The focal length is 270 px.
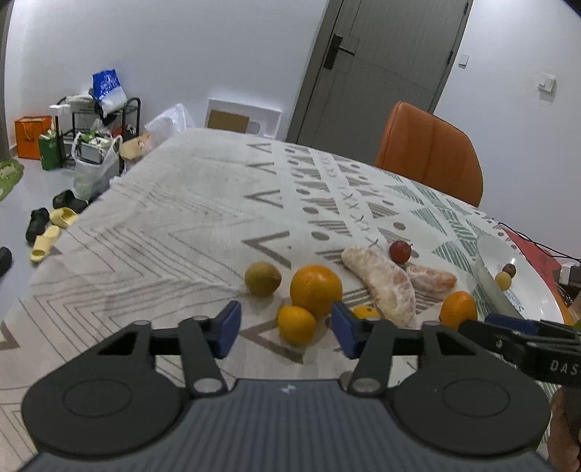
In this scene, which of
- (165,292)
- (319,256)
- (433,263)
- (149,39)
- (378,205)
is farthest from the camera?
(149,39)

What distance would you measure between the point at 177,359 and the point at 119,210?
15.9cm

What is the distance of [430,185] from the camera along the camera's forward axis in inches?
31.65

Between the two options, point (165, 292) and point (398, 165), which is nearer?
point (165, 292)

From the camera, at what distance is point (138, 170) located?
0.283 meters

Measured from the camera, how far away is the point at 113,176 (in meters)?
1.307

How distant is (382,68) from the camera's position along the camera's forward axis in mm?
1326

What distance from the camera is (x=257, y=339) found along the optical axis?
0.166 metres

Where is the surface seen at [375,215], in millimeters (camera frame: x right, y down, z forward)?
(111, -35, 330)

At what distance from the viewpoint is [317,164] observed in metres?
0.425

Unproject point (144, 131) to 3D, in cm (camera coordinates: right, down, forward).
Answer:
(-93.9, -72.1, 148.1)

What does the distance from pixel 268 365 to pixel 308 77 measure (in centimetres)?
161.8

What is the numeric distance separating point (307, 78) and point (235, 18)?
0.579 m

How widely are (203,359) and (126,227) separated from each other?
18.3 centimetres

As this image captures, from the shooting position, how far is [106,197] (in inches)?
9.00

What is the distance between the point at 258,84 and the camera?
1.400 metres

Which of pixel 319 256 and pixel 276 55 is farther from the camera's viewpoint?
pixel 276 55

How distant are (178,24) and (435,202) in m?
1.654

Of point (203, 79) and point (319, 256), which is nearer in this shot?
point (319, 256)

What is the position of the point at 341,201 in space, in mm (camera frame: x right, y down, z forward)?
(68, -52, 337)

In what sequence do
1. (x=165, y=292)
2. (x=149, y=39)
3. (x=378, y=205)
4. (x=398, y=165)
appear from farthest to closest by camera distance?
(x=149, y=39)
(x=398, y=165)
(x=378, y=205)
(x=165, y=292)

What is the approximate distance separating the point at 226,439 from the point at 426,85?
6.315 feet

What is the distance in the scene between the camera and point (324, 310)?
18.2 centimetres
